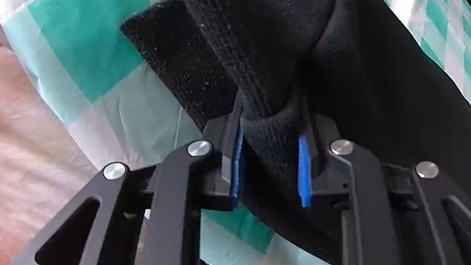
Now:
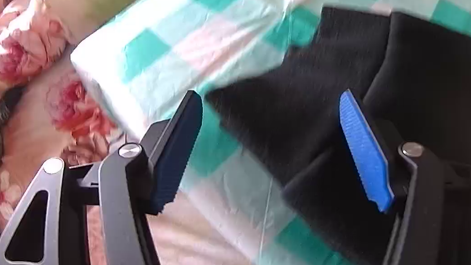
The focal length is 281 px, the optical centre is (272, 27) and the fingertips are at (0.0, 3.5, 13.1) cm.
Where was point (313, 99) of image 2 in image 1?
[268, 19]
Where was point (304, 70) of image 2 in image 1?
out of view
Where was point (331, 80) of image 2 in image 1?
[285, 4]
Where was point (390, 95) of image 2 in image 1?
[344, 45]
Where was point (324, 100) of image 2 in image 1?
[279, 27]
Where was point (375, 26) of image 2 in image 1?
out of view
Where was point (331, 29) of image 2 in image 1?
out of view
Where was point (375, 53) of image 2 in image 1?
out of view
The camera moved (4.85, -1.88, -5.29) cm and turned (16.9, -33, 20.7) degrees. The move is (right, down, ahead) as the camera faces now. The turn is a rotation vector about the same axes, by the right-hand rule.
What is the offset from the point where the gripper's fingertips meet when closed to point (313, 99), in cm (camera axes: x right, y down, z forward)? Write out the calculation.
Same point in image 1: (268, 19)
Lens distortion: small
Corrected for the turn = (268, 19) rotated by (-16.9, 33, -20.7) degrees = (464, 78)
Shift in x = 464 - 313 = 151 px
Pixels from centre = 464 - 272 = 192 px
Depth = (focal length * move right - pixels from centre * move ahead) / shift = (281 * 4.85 - 192 * (-5.29)) / 151 = (1362.85 - (-1015.68)) / 151 = 2378.53 / 151 = 15.8 cm
Right of the camera = (x - centre x) * depth / focal length = (313 - 272) * 15.8 / 281 = 2.3 cm
Down from the camera = (y - centre y) * depth / focal length = (99 - 27) * 15.8 / 281 = 4.0 cm
Offset = (right, down, depth) - fingertips = (2.3, 4.0, 15.8) - (0.0, 3.5, 13.1) = (2.3, 0.5, 2.7) cm
Between the fingers? no
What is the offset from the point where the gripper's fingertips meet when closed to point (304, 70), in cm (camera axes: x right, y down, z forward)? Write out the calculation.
Same point in image 1: out of view, so can't triangulate
Estimated depth ≈ 18.0 cm
Right of the camera = (x - centre x) * depth / focal length = (304 - 272) * 18.0 / 281 = 2.0 cm
Down from the camera = (y - centre y) * depth / focal length = (70 - 27) * 18.0 / 281 = 2.8 cm
Offset = (right, down, depth) - fingertips = (2.0, 2.8, 18.0) - (0.0, 3.5, 13.1) = (2.0, -0.7, 4.9) cm
Between the fingers? no
